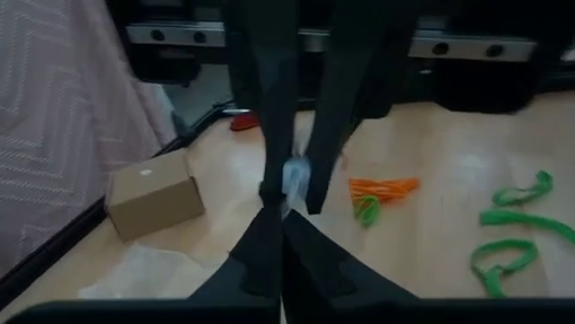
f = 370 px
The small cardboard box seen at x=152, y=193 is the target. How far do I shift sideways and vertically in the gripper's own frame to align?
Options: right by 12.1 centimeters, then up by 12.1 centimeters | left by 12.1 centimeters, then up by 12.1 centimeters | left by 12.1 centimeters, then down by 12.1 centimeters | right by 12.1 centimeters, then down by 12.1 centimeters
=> left by 12.1 centimeters, then down by 12.1 centimeters
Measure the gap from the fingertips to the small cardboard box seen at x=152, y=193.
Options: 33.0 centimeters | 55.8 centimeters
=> 33.0 centimeters
